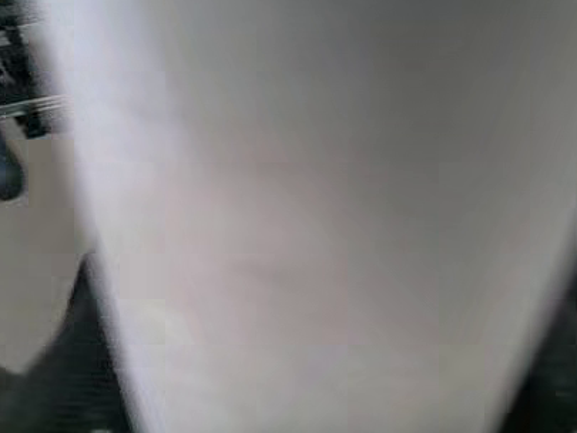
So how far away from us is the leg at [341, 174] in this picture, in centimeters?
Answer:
It's 5.1 centimeters away.
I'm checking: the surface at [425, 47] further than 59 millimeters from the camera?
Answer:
no
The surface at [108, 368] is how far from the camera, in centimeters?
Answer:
Around 5.9 centimeters.
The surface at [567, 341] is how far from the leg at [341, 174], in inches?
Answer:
Straight line: 1.4 inches.
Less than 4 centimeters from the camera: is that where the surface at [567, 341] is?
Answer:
no
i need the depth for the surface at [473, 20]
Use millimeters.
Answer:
The camera is 46 millimeters from the surface at [473, 20].
